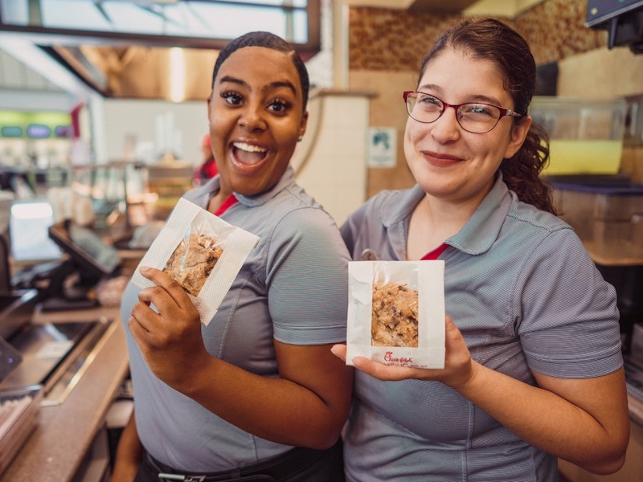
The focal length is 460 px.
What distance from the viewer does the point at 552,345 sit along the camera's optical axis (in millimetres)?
819

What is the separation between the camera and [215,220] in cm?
82

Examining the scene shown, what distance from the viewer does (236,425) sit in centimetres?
86

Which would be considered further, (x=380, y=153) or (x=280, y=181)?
(x=380, y=153)

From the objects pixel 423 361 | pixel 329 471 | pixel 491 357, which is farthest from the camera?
pixel 329 471

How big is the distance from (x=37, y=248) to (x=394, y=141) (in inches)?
100

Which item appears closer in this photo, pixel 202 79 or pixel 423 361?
pixel 423 361

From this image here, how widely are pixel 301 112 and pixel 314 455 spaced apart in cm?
78

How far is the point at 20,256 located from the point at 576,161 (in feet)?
9.88

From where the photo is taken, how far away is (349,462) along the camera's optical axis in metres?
1.08

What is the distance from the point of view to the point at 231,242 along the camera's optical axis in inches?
31.1

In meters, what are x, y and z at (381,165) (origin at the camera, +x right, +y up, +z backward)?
(0.48, 0.60, -3.70)

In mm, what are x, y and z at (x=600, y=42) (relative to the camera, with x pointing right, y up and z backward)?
(1491, 1062, -2451)

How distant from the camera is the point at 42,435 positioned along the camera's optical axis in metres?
1.20

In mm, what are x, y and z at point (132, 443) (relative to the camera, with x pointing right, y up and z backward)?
(-498, -534, -1224)

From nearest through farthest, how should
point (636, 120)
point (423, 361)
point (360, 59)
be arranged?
1. point (423, 361)
2. point (636, 120)
3. point (360, 59)

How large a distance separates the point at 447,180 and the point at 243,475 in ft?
2.39

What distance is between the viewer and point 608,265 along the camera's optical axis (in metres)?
1.59

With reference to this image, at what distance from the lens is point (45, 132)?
15.1m

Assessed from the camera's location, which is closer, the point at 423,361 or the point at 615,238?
the point at 423,361

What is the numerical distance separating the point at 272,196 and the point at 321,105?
270cm

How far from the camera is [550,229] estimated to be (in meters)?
0.86

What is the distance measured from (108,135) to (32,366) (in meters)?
7.17
